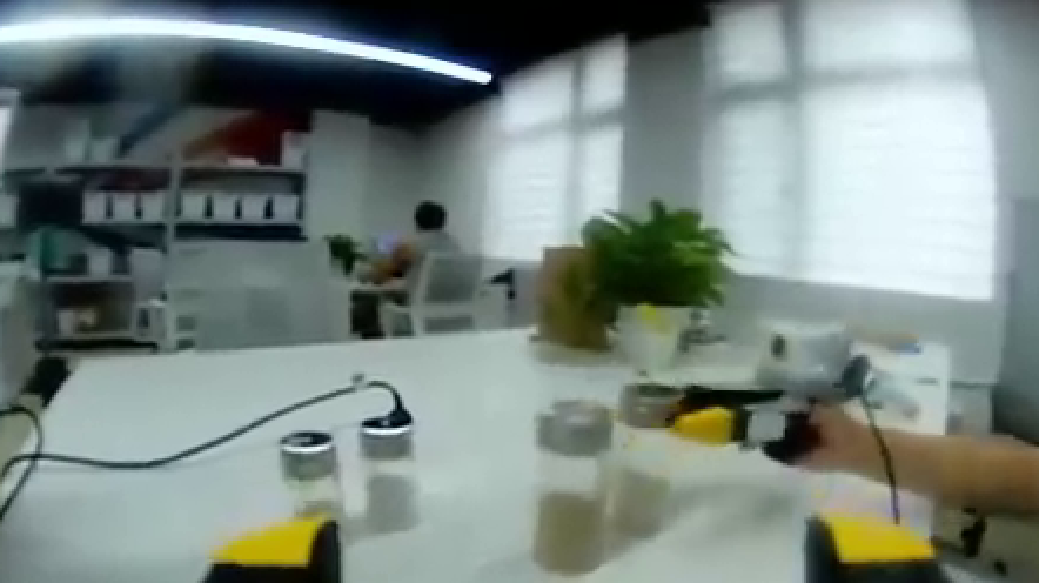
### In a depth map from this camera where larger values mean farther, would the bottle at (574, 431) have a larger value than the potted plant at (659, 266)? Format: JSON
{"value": "no"}

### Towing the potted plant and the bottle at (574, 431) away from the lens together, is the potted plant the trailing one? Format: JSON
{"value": "no"}

